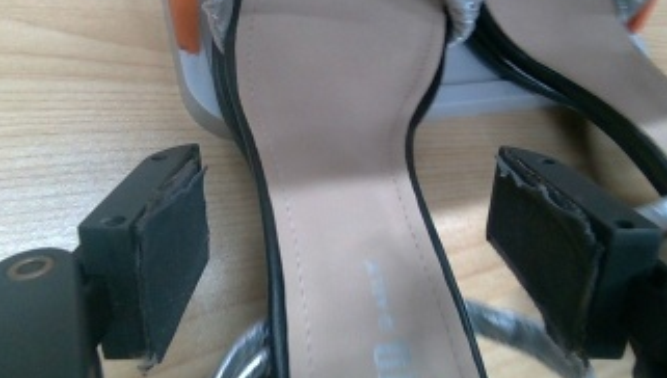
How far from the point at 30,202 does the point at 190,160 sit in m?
0.07

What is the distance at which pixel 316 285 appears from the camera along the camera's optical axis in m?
0.11

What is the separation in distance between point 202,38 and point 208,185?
5.1 cm

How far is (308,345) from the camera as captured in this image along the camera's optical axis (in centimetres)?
10.2

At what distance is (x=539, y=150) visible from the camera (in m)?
0.21

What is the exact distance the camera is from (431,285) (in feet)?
0.38

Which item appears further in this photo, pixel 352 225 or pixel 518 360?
pixel 518 360

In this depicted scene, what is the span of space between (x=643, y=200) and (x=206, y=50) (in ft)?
0.70

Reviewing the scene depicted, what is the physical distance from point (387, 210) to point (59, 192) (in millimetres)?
99

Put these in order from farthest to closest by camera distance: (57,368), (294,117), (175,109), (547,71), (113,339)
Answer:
(547,71) → (175,109) → (294,117) → (113,339) → (57,368)

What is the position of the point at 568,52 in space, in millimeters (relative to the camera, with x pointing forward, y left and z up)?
(193, -100, 58)

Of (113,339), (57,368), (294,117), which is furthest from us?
(294,117)

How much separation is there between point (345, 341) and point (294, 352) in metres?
0.01

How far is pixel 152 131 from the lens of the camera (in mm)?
150

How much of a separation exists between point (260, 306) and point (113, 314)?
0.07m

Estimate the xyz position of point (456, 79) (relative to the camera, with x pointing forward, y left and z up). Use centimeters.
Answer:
(19.2, -5.2, 4.6)

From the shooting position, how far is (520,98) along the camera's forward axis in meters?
0.20

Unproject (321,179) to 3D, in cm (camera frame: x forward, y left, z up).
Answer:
(12.4, 0.4, 0.3)

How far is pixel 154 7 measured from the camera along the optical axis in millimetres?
165

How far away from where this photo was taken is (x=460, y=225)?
18.1 cm

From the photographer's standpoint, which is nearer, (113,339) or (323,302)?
(113,339)

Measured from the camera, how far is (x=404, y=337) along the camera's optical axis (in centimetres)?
10.8

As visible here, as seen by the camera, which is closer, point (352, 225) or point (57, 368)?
point (57, 368)
